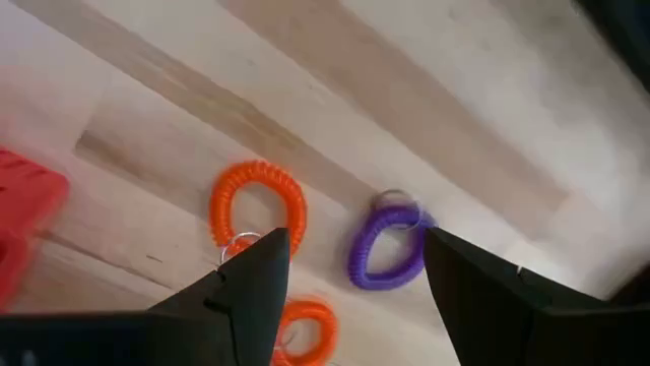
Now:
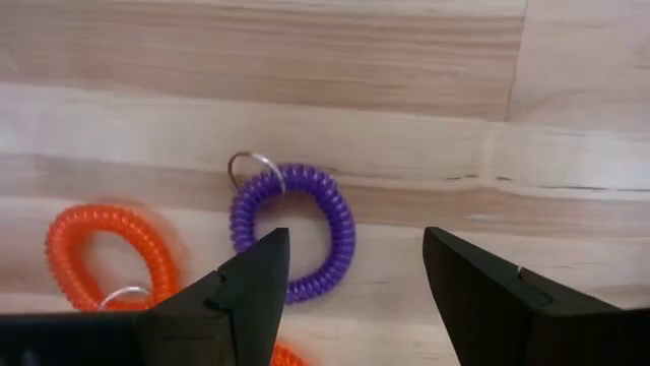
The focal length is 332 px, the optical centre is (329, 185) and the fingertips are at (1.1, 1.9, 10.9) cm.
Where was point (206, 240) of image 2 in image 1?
[330, 225]
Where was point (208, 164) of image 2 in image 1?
[370, 181]
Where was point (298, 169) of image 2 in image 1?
[427, 216]
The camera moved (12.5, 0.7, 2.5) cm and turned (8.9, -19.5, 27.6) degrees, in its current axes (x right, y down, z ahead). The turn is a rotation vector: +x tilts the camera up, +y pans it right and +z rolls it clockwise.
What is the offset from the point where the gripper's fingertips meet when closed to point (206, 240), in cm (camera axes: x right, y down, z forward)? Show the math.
In image 1: (330, 225)
Lens distortion: small
Corrected for the turn = (330, 225) rotated by (-8.9, 19.5, -27.6) degrees = (479, 248)
Parallax in x = 479 - 206 = 273 px
Pixels from centre = 479 - 329 = 150 px
Depth = (focal length × move right - pixels from centre × move ahead) / parallax = (332 × 12.5 - 150 × 2.5) / 273 = (4150 - 375) / 273 = 3775 / 273 = 13.8 cm
Right of the camera = (x - centre x) × depth / focal length = (206 - 329) × 13.8 / 332 = -5.1 cm
Down from the camera = (y - centre y) × depth / focal length = (240 - 185) × 13.8 / 332 = 2.3 cm
From the fingertips = (right, down, depth) - fingertips = (-5.1, 2.3, 13.8) - (1.1, 1.9, 10.9) = (-6.2, 0.4, 2.9) cm
Between the fingers? no
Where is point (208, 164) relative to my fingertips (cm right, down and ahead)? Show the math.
In image 1: (370, 181)
Lens distortion: small
Corrected for the turn = (370, 181) rotated by (-8.9, 19.5, -27.6) degrees = (496, 184)
Parallax in x = 496 - 208 = 288 px
Pixels from centre = 496 - 329 = 167 px
Depth = (focal length × move right - pixels from centre × move ahead) / parallax = (332 × 12.5 - 167 × 2.5) / 288 = (4150 - 417.5) / 288 = 3732.5 / 288 = 13.0 cm
Right of the camera = (x - centre x) × depth / focal length = (208 - 329) × 13.0 / 332 = -4.7 cm
Down from the camera = (y - centre y) × depth / focal length = (164 - 185) × 13.0 / 332 = -0.8 cm
From the fingertips = (right, down, depth) - fingertips = (-4.7, -0.8, 13.0) - (1.1, 1.9, 10.9) = (-5.8, -2.7, 2.1) cm
Between the fingers? no
